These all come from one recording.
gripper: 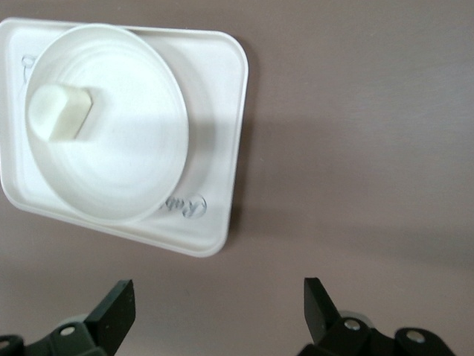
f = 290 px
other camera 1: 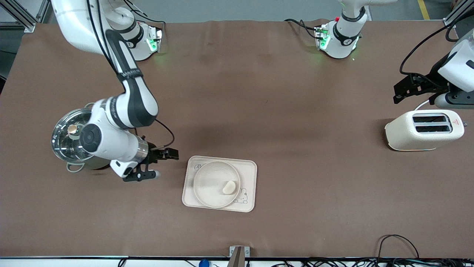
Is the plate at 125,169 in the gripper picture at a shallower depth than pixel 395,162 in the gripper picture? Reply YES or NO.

NO

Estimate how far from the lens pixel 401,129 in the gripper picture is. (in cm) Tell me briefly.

Roughly 23.9 cm.

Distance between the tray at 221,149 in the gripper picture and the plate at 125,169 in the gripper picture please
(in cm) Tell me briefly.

11.7 cm or so.

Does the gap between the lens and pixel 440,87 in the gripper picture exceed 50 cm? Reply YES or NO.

NO

